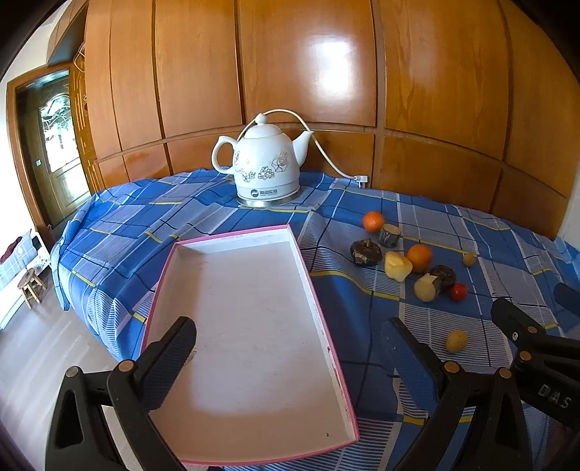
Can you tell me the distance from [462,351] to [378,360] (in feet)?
0.38

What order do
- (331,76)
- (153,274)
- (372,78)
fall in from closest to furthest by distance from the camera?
(153,274) → (372,78) → (331,76)

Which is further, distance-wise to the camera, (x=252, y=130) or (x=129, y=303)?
(x=252, y=130)

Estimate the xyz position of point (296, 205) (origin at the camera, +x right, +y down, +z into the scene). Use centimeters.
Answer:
(1.7, -9.9, 46.1)

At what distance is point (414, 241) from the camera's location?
35.1 centimetres

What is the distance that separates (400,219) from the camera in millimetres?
410

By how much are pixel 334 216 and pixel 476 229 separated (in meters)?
0.35

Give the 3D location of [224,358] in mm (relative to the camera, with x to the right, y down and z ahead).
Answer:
(-65, 107, 202)

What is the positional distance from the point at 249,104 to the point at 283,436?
2.333ft

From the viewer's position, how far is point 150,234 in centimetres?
38.9

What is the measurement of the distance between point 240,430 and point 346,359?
4.69 inches

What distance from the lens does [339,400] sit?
0.513 feet

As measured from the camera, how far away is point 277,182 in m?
0.44

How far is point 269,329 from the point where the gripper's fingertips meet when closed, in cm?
11.1

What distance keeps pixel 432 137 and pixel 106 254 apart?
0.82 m

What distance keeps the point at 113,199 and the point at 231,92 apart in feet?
1.86

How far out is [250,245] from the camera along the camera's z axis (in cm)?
34.7

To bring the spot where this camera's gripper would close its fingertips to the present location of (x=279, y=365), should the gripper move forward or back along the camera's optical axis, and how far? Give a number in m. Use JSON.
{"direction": "forward", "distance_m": 0.064}

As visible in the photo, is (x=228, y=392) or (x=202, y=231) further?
(x=202, y=231)

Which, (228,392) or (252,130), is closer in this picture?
(228,392)

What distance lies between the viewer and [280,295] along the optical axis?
0.875 feet

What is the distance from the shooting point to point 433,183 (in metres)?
0.49

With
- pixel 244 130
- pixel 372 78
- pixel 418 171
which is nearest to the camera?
pixel 372 78

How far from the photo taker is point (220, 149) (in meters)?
0.66

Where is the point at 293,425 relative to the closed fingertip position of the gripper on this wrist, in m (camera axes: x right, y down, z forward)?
(0.004, 0.110, 0.015)

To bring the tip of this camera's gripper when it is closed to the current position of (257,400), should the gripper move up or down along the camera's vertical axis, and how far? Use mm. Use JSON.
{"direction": "down", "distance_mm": 98}

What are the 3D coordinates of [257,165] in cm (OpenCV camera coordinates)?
(-6.1, -17.4, 41.9)
